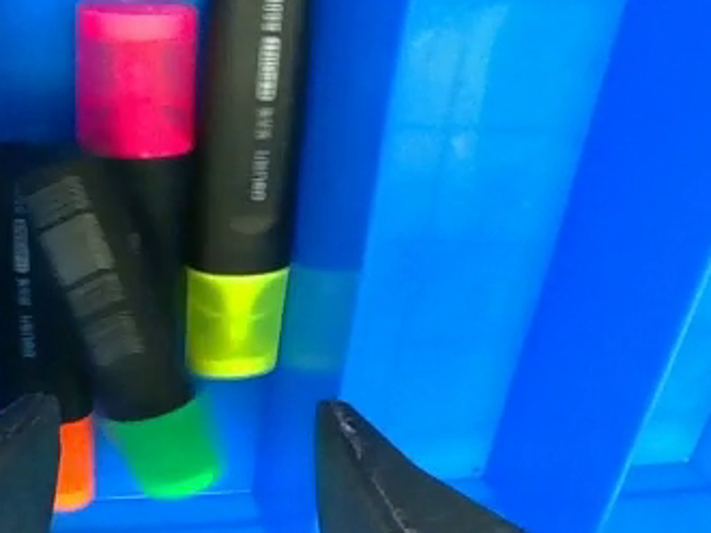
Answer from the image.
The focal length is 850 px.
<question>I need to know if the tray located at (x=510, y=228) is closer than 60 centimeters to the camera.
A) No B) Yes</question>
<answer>B) Yes</answer>
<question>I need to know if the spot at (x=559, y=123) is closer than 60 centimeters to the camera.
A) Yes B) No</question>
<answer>A) Yes</answer>
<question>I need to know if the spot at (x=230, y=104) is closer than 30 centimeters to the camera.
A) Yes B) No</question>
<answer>A) Yes</answer>
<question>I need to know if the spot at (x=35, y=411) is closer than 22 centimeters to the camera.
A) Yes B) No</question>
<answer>A) Yes</answer>
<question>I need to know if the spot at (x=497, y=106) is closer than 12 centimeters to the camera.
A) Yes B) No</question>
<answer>B) No</answer>
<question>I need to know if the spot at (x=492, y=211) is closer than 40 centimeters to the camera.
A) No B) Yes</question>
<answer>B) Yes</answer>
